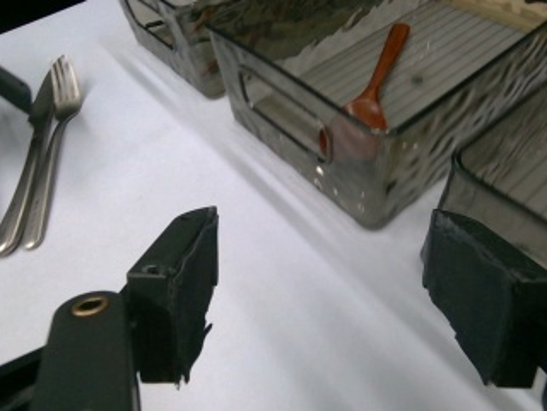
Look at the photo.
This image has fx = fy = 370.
Question: In this image, which is closer: point (488, 365) or point (370, 177)? Answer in JSON.
Answer: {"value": "point (488, 365)"}

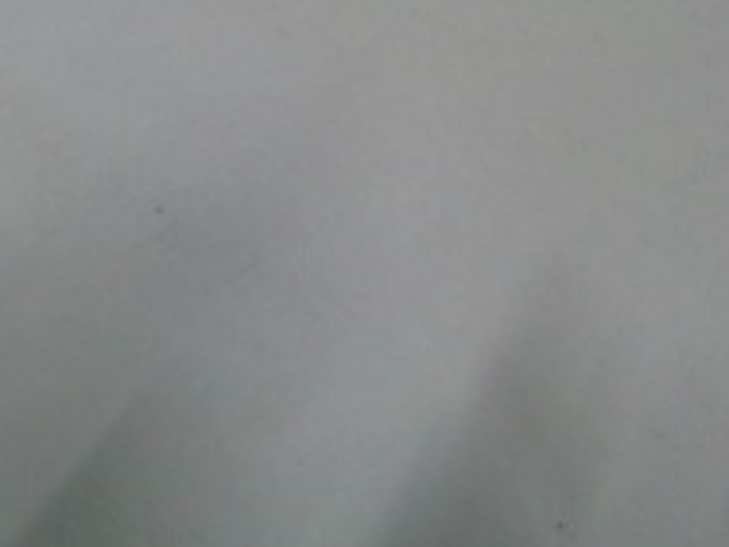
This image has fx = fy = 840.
Question: In this image, which is closer: point (79, 215) or point (692, 98)? Answer in JSON.
Answer: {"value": "point (79, 215)"}

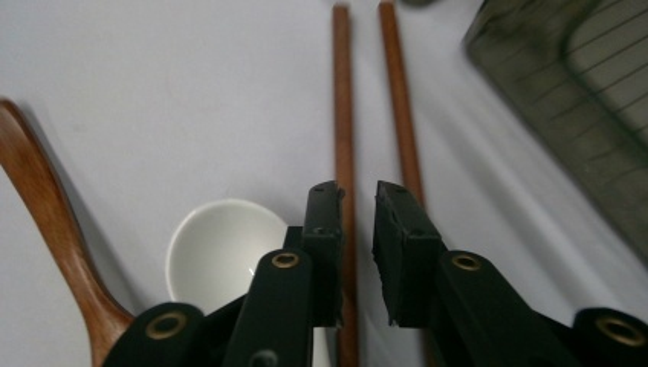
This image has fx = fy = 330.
Question: In this image, which is closer: point (69, 118) or point (405, 251)? Answer in JSON.
Answer: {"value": "point (405, 251)"}

